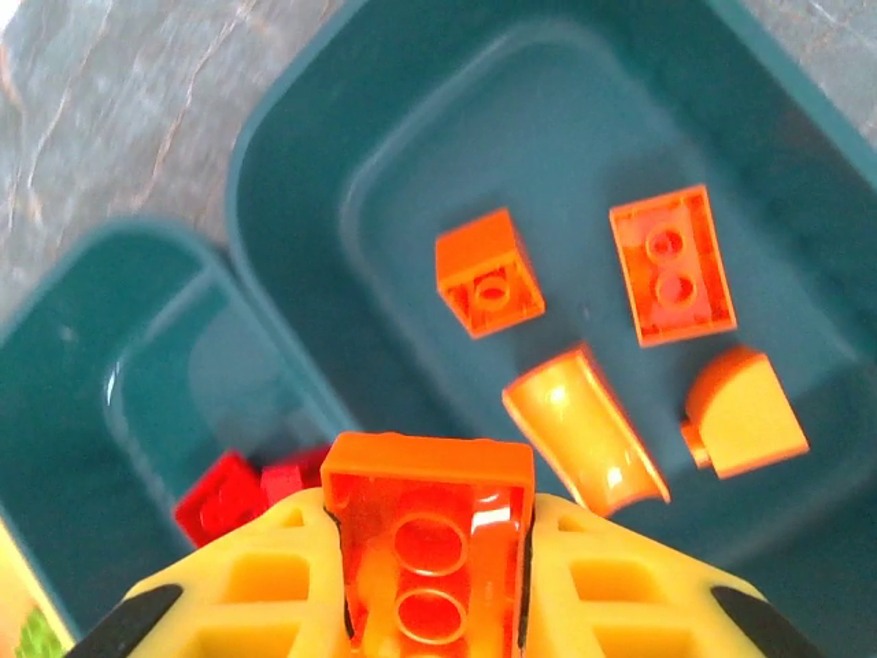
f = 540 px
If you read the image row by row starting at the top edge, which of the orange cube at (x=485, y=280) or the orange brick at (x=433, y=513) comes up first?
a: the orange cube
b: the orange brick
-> a
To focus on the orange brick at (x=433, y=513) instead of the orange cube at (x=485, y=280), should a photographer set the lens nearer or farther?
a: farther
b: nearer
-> b
